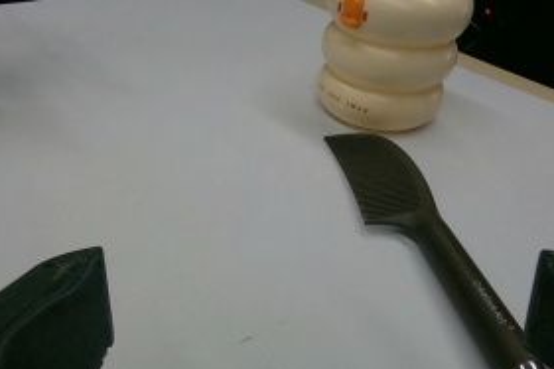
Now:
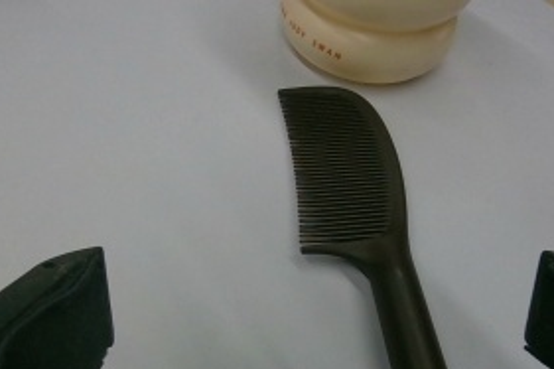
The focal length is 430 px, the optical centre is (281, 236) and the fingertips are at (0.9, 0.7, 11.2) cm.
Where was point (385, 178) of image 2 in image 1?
[413, 179]
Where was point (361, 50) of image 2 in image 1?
[381, 106]
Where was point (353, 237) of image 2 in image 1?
[399, 211]
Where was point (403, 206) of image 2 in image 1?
[429, 193]
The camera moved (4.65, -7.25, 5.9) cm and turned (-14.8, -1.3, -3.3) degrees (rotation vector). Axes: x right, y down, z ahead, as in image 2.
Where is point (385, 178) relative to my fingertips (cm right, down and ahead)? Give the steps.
Match in image 1: (413, 179)
Lens distortion: small
With the camera's turn undone = (413, 179) rotated by (14.8, 1.3, 3.3) degrees = (440, 67)
Disparity in y = 67 - 178 = -111 px
Pixels from centre = 67 - 236 = -169 px
Depth = (focal length · move down - pixels from centre · move ahead) / disparity = (430 · (-7.25) - (-169) · 5.9) / (-111) = (-3117.5 - (-997.1)) / (-111) = -2120.4 / (-111) = 19.1 cm
Right of the camera = (x - centre x) · depth / focal length = (385 - 281) · 19.1 / 430 = 4.6 cm
Down from the camera = (y - centre y) · depth / focal length = (178 - 236) · 19.1 / 430 = -2.6 cm
From the fingertips = (right, down, depth) - fingertips = (4.6, -2.6, 19.1) - (0.9, 0.7, 11.2) = (3.7, -3.3, 7.9) cm
Between the fingers? no
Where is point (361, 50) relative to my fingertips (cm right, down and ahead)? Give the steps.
Match in image 1: (381, 106)
Lens distortion: small
With the camera's turn undone = (381, 106) rotated by (14.8, 1.3, 3.3) degrees = (416, -23)
Disparity in y = -23 - 50 = -73 px
Pixels from centre = -23 - 236 = -259 px
Depth = (focal length · move down - pixels from centre · move ahead) / disparity = (430 · (-7.25) - (-259) · 5.9) / (-73) = (-3117.5 - (-1528.1)) / (-73) = -1589.4 / (-73) = 21.8 cm
Right of the camera = (x - centre x) · depth / focal length = (361 - 281) · 21.8 / 430 = 4.1 cm
Down from the camera = (y - centre y) · depth / focal length = (50 - 236) · 21.8 / 430 = -9.4 cm
From the fingertips = (right, down, depth) - fingertips = (4.1, -9.4, 21.8) - (0.9, 0.7, 11.2) = (3.2, -10.1, 10.6) cm
Between the fingers? no
